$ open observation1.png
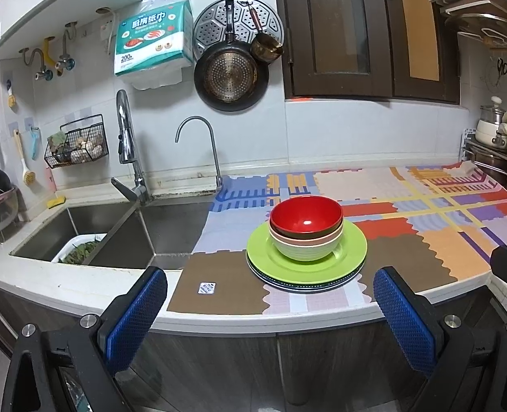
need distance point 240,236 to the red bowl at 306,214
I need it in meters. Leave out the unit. 0.158
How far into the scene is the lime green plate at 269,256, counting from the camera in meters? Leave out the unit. 0.416
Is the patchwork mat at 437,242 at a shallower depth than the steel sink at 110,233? Yes.
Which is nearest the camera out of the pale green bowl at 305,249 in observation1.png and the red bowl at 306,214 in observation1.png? pale green bowl
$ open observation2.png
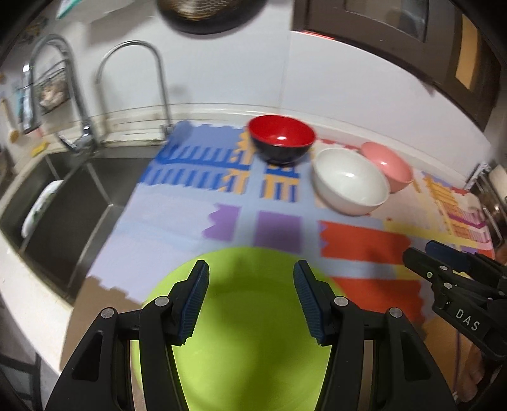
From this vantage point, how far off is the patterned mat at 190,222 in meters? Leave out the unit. 0.245
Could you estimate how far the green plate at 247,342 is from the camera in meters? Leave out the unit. 0.157
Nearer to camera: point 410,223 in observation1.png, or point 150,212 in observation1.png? point 410,223 in observation1.png
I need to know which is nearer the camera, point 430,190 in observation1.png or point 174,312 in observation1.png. point 174,312 in observation1.png
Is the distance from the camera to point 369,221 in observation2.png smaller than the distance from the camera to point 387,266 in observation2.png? No.
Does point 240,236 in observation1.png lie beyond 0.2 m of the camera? Yes.
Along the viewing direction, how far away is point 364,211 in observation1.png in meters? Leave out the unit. 0.547
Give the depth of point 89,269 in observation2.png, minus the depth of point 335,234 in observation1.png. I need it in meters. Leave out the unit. -0.173
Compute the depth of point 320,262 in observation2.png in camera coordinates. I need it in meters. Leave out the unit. 0.218
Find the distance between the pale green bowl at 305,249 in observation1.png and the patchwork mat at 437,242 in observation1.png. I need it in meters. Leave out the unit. 0.286
